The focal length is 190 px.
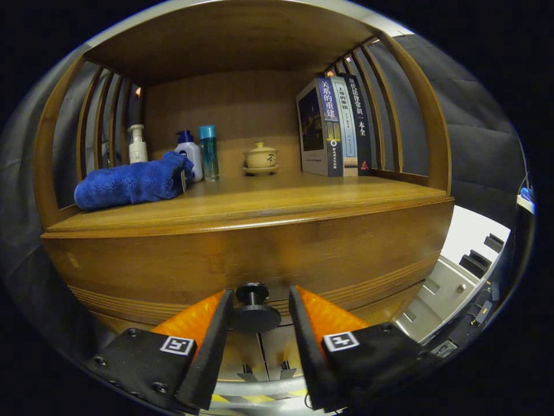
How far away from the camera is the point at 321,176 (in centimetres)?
34.2

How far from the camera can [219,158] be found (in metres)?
0.442

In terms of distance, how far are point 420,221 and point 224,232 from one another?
20.4cm

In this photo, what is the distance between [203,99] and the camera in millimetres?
386

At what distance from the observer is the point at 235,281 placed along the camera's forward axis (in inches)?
5.57

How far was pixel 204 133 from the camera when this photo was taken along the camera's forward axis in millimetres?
344

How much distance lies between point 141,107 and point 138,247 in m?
0.490

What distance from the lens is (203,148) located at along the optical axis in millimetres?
360

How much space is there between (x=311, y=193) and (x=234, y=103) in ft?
1.277

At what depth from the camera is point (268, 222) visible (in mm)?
134

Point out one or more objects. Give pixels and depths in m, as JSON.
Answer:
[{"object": "drawer knob", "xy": [254, 312], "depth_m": 0.112}, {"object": "bench", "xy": [254, 202], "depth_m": 0.164}]

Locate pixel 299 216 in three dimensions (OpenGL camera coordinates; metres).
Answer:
(0.017, -0.007, -0.137)

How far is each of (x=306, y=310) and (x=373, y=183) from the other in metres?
0.217

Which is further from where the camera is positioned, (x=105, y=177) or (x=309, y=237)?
(x=105, y=177)

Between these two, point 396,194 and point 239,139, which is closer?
point 396,194

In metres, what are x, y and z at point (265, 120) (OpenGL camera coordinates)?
(-0.025, 0.256, -0.435)

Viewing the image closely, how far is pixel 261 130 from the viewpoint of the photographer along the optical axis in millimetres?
441

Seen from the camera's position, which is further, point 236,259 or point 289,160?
point 289,160
